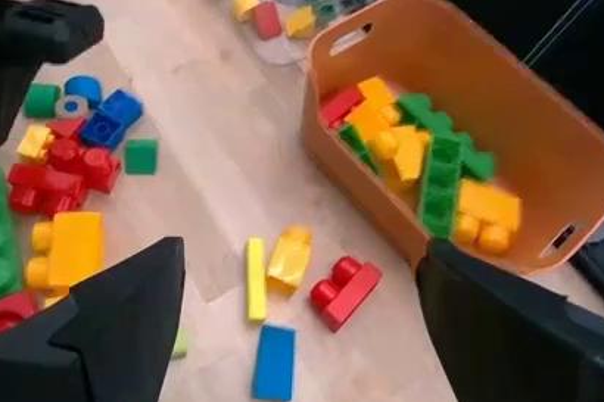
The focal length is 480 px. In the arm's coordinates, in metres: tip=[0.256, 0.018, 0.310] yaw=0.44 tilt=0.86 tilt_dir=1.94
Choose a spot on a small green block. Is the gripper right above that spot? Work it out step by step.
Small green block: at (142, 152)
Where the gripper would land: (241, 380)
Offset right in the picture: about -0.102 m
Offset up in the picture: about 0.207 m
Picture right, in the arm's axes = (cos(yaw), sin(yaw)) = (cos(0.44), sin(0.44)) = (0.905, 0.426)
Picture up, in the arm's axes = (-sin(yaw), cos(yaw)) = (-0.426, 0.905)
Move = offset right * picture right + offset up * picture up = -0.102 * (0.905, 0.426) + 0.207 * (-0.426, 0.905) = (-0.180, 0.144) m
Goal = tip + move = (0.256, 0.018) + (-0.180, 0.144) = (0.076, 0.162) m
Length of the move = sqrt((-0.180)^2 + 0.144^2) = 0.231 m
Lined up (within 0.02 m)? 0.231 >= 0.02, so no
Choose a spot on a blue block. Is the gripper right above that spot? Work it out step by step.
Blue block: at (273, 383)
Where the gripper would land: (241, 380)
Offset right in the picture: about 0.025 m
Offset up in the picture: about -0.004 m
Picture right, in the arm's axes = (cos(yaw), sin(yaw)) = (cos(0.44), sin(0.44)) = (0.905, 0.426)
Picture up, in the arm's axes = (-sin(yaw), cos(yaw)) = (-0.426, 0.905)
Move = offset right * picture right + offset up * picture up = 0.025 * (0.905, 0.426) + (-0.004) * (-0.426, 0.905) = (0.024, 0.007) m
Goal = tip + move = (0.256, 0.018) + (0.024, 0.007) = (0.280, 0.025) m
Length of the move = sqrt(0.024^2 + 0.007^2) = 0.025 m
Lined up (within 0.02 m)? 0.025 >= 0.02, so no
